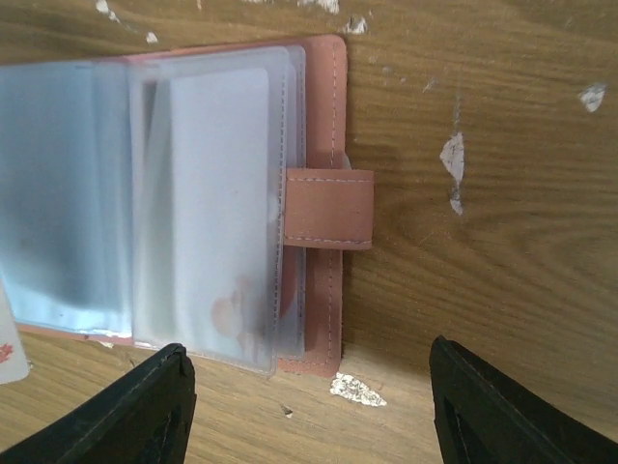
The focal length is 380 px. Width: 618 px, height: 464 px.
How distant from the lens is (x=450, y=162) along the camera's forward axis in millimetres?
108

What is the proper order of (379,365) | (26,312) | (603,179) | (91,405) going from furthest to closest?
(26,312) → (379,365) → (603,179) → (91,405)

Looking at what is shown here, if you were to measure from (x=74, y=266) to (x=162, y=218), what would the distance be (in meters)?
0.043

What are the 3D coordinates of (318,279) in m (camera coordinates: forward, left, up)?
(0.116, -0.002, -0.014)

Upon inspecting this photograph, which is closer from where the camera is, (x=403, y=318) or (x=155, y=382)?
(x=155, y=382)

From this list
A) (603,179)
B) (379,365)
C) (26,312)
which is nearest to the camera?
(603,179)

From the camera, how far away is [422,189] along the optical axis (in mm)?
111

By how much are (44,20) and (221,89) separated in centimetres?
8.7

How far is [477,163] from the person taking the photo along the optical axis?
0.348 ft

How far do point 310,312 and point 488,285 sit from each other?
53 millimetres

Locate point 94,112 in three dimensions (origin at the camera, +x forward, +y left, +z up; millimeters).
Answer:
(127, 74, 41)

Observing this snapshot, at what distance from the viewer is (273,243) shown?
11.0cm

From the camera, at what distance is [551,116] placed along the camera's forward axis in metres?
0.100

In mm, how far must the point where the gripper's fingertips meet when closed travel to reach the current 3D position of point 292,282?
26

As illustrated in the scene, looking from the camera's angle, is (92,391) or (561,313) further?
(92,391)

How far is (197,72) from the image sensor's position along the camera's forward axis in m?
0.113

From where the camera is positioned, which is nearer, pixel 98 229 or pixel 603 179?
pixel 603 179

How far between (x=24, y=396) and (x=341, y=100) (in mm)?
184

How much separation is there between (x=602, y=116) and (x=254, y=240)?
9.9 cm

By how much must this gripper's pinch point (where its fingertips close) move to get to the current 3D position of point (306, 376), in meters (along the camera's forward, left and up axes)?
(0.032, 0.002, -0.016)

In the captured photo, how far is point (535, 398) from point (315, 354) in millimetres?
68

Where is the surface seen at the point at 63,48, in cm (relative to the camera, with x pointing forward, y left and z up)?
(13.9, 9.2, 6.9)

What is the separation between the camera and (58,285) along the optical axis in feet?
0.459

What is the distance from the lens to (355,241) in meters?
0.106

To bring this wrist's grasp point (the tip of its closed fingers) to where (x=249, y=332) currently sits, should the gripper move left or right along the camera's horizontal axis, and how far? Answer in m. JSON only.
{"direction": "left", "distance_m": 0.019}

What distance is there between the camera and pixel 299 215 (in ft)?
0.351

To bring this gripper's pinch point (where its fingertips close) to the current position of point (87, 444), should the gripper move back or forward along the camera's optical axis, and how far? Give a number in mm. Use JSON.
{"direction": "back", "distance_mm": 40}
